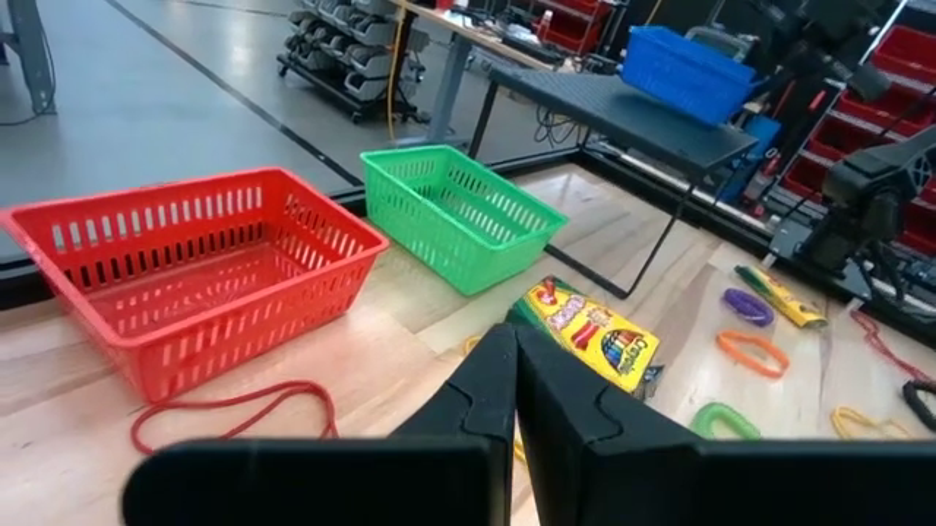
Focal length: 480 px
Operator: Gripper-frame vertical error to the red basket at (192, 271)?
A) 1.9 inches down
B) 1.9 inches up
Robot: A)
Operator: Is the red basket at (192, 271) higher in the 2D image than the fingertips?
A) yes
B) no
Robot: A)
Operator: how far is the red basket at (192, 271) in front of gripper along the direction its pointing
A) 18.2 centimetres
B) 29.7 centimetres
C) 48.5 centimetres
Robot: A)
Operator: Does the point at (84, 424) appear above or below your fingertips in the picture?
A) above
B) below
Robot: B)
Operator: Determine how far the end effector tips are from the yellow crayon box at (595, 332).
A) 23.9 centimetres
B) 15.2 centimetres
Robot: A)
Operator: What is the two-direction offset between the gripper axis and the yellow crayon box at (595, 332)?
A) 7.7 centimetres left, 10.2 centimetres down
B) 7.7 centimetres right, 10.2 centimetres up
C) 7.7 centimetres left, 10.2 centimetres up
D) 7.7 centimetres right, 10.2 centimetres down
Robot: D)
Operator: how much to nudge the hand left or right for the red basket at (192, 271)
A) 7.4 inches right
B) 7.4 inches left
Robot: B)
